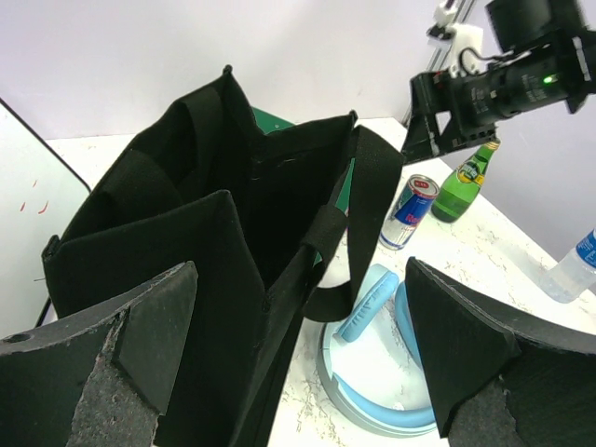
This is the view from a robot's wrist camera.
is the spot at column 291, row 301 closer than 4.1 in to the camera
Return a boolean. False
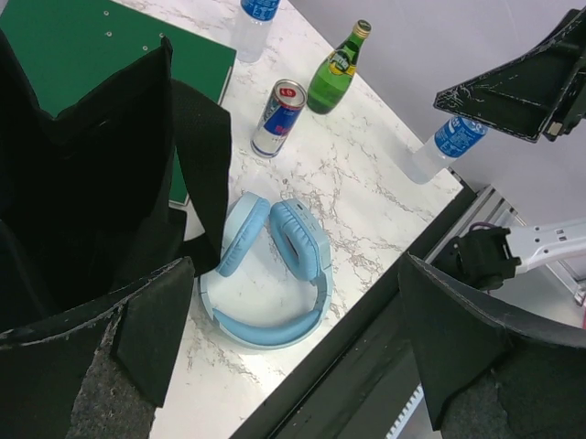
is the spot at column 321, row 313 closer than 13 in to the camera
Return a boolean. False
